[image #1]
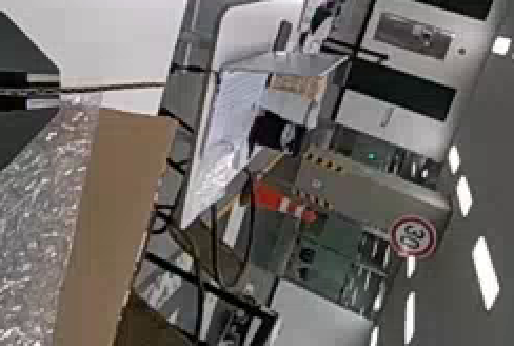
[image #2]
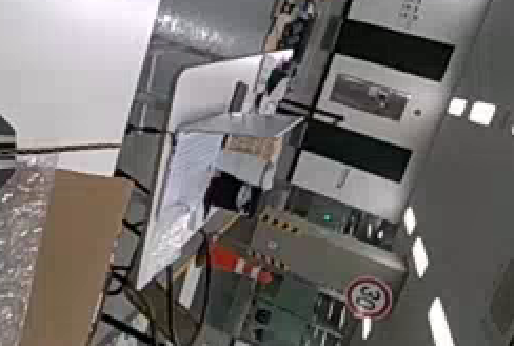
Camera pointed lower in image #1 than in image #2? yes
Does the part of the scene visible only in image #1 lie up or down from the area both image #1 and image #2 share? down
